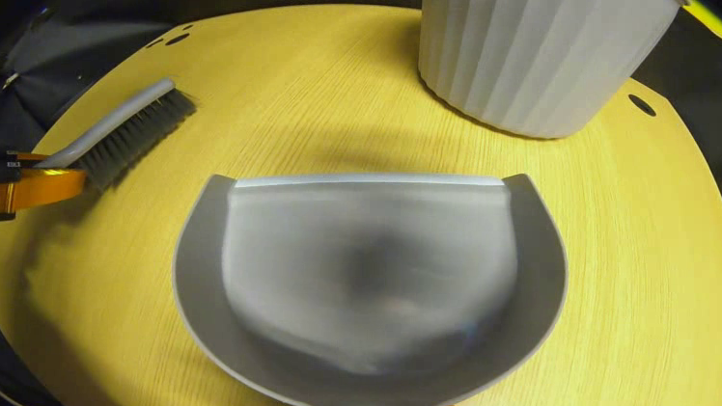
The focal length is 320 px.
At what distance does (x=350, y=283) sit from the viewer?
0.17 metres

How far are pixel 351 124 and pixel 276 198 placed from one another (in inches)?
4.19

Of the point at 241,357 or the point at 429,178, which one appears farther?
the point at 429,178

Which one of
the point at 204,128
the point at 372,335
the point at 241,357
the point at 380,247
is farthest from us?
the point at 204,128

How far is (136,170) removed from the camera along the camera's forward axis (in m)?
0.24

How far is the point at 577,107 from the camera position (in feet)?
0.63

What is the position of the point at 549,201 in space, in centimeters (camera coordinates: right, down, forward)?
(14.7, -0.9, 21.0)

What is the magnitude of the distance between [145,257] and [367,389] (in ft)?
0.62

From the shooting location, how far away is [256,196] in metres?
0.19

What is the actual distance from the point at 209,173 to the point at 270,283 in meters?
0.13

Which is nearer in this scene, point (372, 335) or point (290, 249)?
point (372, 335)

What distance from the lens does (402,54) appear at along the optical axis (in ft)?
1.09

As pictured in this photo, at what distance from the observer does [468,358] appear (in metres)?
0.13

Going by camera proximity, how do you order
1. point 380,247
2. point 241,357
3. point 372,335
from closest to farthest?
point 241,357 → point 372,335 → point 380,247

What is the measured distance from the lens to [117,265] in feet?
0.61

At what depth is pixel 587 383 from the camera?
0.13 meters

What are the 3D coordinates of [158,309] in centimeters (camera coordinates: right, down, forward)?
(-14.1, 7.4, 16.6)

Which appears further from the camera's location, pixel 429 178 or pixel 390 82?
pixel 390 82

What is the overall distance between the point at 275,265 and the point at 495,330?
13.2 centimetres

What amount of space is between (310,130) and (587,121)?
249 millimetres

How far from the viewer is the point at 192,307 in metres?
0.12

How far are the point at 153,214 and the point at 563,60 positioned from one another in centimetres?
32.5

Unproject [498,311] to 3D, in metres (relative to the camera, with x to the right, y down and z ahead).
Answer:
(0.077, 0.066, 0.149)
